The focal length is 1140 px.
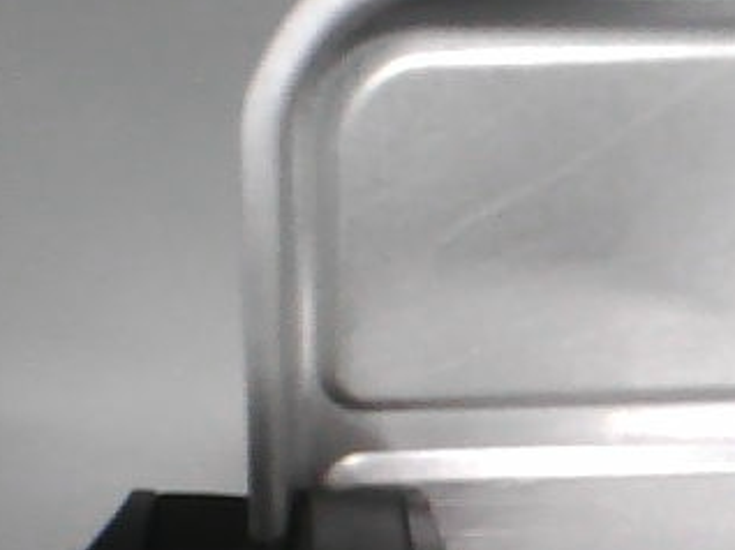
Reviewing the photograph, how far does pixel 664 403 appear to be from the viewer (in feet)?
0.453

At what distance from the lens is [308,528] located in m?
0.105

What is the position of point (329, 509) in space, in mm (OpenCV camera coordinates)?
(-4, 23, 108)

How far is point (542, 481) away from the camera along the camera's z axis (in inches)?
5.34

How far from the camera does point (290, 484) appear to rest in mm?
118

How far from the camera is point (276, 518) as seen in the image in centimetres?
11.2

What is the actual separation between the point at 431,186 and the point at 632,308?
0.028 meters

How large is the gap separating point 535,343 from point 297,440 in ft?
0.097

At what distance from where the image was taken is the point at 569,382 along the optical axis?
0.134 metres

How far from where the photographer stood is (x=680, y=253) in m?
0.133

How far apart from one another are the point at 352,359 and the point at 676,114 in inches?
1.74

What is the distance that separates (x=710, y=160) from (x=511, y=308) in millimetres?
27

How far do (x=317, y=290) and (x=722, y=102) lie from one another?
0.158ft

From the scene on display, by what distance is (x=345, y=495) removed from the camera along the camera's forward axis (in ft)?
0.371

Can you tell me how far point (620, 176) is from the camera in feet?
0.422

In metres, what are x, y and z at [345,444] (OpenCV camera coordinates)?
(-0.002, 0.019, 0.128)

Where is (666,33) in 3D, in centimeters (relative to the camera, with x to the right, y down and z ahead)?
(3.1, -2.5, 12.6)
